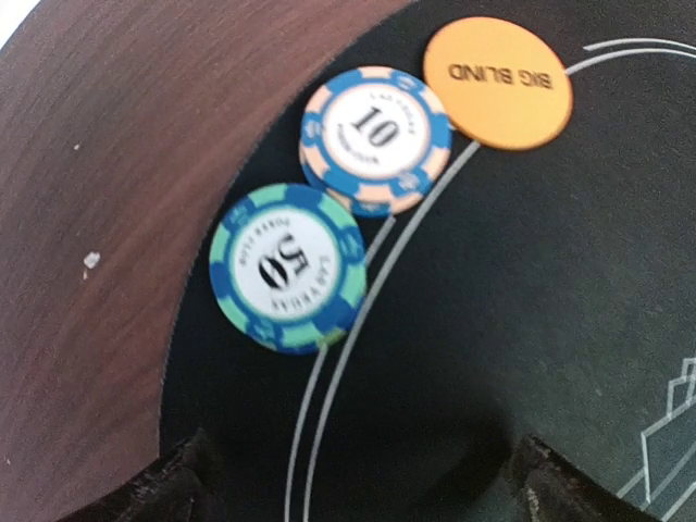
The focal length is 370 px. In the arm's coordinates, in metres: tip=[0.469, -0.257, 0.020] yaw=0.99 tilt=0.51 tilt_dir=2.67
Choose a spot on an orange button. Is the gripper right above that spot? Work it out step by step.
Orange button: at (501, 84)
Where the gripper would land: (362, 453)
Gap right in the picture ≈ 0.043 m
Gap up in the picture ≈ 0.111 m
Picture right, in the arm's axes = (cos(yaw), sin(yaw)) = (cos(0.99), sin(0.99)) = (0.549, 0.836)
Picture up, in the arm's axes = (-sin(yaw), cos(yaw)) = (-0.836, 0.549)
Move = gap right · picture right + gap up · picture up = 0.043 · (0.549, 0.836) + 0.111 · (-0.836, 0.549) = (-0.069, 0.097) m
New position = tip + move = (0.469, -0.257) + (-0.069, 0.097) = (0.400, -0.160) m
Distance to move = √((-0.069)² + 0.097²) = 0.119 m
Lined up (within 0.02 m)? 0.119 ≥ 0.02, so no
